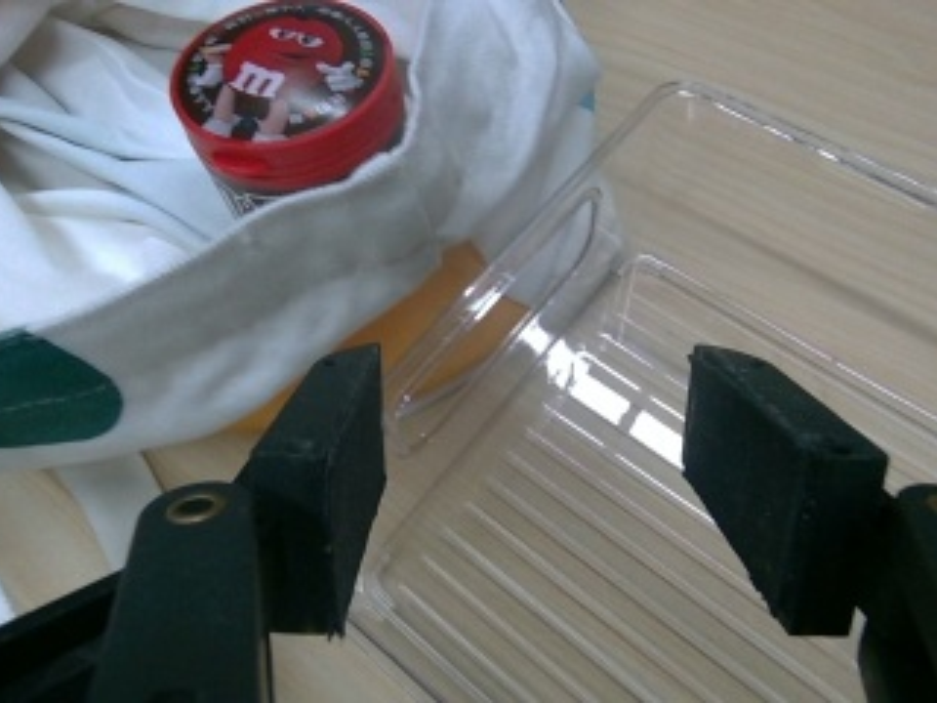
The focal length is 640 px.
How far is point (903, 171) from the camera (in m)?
0.250
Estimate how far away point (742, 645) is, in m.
0.176
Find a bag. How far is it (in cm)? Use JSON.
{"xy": [92, 317], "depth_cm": 11.2}
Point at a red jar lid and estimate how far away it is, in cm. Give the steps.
Pixel: (288, 83)
Edge pixels: (183, 125), (394, 65)
Span in pixels = sqrt((394 - 183)**2 + (125 - 65)**2) = 219 px
Physical span ~ 6.0 cm
Distance from the camera = focal length * physical span / span in pixels = 640 * 6.0 / 219 = 17.5 cm
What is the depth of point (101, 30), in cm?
28.8
